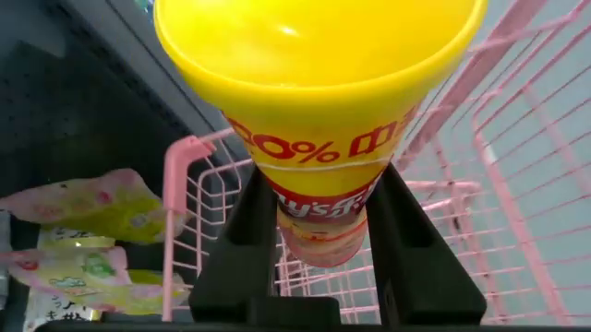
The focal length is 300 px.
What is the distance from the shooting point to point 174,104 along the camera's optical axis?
1.374ft

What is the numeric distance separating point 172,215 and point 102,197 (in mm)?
143

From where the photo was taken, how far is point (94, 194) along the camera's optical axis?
0.370 metres

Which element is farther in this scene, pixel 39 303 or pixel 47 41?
pixel 39 303

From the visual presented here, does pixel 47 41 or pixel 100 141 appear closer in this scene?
pixel 47 41

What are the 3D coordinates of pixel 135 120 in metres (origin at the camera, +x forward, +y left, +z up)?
(0.389, 0.203, 0.061)

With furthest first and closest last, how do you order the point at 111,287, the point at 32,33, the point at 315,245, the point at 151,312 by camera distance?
the point at 151,312
the point at 111,287
the point at 32,33
the point at 315,245

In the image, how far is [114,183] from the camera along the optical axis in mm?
363

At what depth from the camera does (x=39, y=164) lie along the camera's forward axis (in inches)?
13.35

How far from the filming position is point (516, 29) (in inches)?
11.75

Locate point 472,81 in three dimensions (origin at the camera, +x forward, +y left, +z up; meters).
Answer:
(0.362, -0.219, 0.104)

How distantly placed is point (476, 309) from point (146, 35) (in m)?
0.425

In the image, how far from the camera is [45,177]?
351mm

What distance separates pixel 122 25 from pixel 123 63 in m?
0.042

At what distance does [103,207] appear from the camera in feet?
1.273

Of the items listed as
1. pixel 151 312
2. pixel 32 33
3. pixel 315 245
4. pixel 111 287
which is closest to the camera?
pixel 315 245

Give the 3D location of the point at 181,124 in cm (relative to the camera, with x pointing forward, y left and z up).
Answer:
(44.0, 16.1, 6.2)

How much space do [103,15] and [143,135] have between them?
15.6 cm

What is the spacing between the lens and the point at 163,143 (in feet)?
1.439

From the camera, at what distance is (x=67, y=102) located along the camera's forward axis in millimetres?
313

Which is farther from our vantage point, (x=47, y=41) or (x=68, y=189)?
(x=68, y=189)

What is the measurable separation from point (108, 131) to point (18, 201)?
0.131 metres
